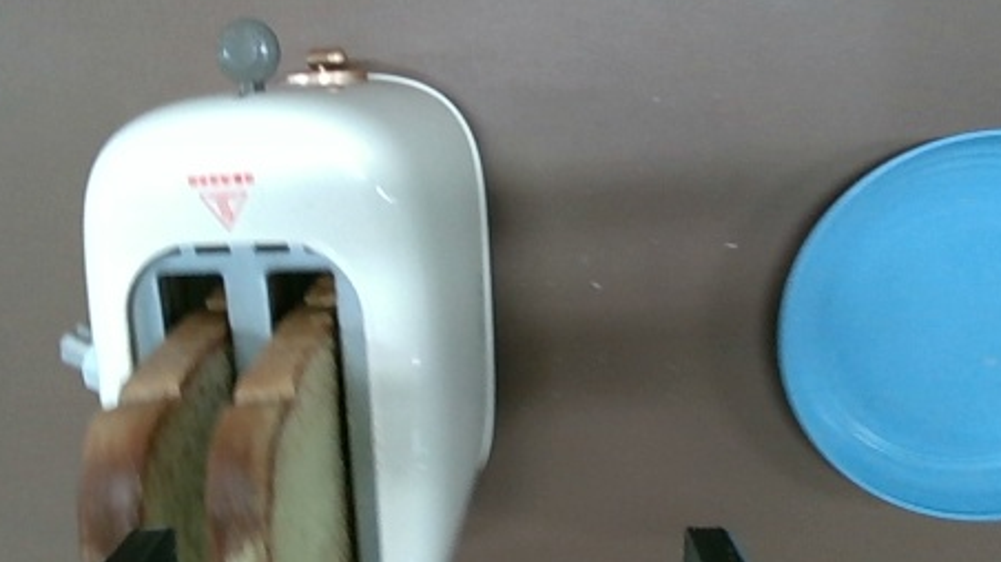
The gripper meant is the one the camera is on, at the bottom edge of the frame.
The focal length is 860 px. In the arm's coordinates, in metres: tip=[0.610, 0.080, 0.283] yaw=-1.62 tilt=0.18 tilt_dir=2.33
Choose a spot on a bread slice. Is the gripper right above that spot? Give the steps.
Bread slice: at (275, 487)
Where the gripper would land: (540, 215)
Error right in the image ≈ -0.063 m
Error up in the image ≈ -0.035 m
Image right, in the arm's axes = (cos(yaw), sin(yaw)) = (cos(-1.62), sin(-1.62)) = (-0.049, -0.999)
Image up, in the arm's axes = (-sin(yaw), cos(yaw)) = (0.999, -0.049)
Move = error right · image right + error up · image up = -0.063 · (-0.049, -0.999) + (-0.035) · (0.999, -0.049) = (-0.032, 0.065) m
Target = tip + move = (0.610, 0.080) + (-0.032, 0.065) = (0.578, 0.145) m
Length of the move = √((-0.032)² + 0.065²) = 0.072 m
Lined up (within 0.02 m)? 0.072 ≥ 0.02, so no
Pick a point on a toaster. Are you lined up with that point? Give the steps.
Toaster: at (251, 191)
Where the gripper would land: (540, 215)
Error right in the image ≈ -0.088 m
Error up in the image ≈ 0.044 m
Image right, in the arm's axes = (cos(yaw), sin(yaw)) = (cos(-1.62), sin(-1.62)) = (-0.049, -0.999)
Image up, in the arm's axes = (-sin(yaw), cos(yaw)) = (0.999, -0.049)
Move = error right · image right + error up · image up = -0.088 · (-0.049, -0.999) + 0.044 · (0.999, -0.049) = (0.048, 0.086) m
Target = tip + move = (0.610, 0.080) + (0.048, 0.086) = (0.658, 0.166) m
Length of the move = √(0.048² + 0.086²) = 0.098 m
Lined up (within 0.02 m)? 0.098 ≥ 0.02, so no
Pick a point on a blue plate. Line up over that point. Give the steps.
Blue plate: at (984, 306)
Where the gripper would land: (540, 215)
Error right in the image ≈ 0.223 m
Error up in the image ≈ -0.043 m
Image right, in the arm's axes = (cos(yaw), sin(yaw)) = (cos(-1.62), sin(-1.62)) = (-0.049, -0.999)
Image up, in the arm's axes = (-sin(yaw), cos(yaw)) = (0.999, -0.049)
Move = error right · image right + error up · image up = 0.223 · (-0.049, -0.999) + (-0.043) · (0.999, -0.049) = (-0.054, -0.221) m
Target = tip + move = (0.610, 0.080) + (-0.054, -0.221) = (0.556, -0.141) m
Length of the move = √((-0.054)² + (-0.221)²) = 0.228 m
Lined up before the move (within 0.02 m)? 0.228 ≥ 0.02, so no
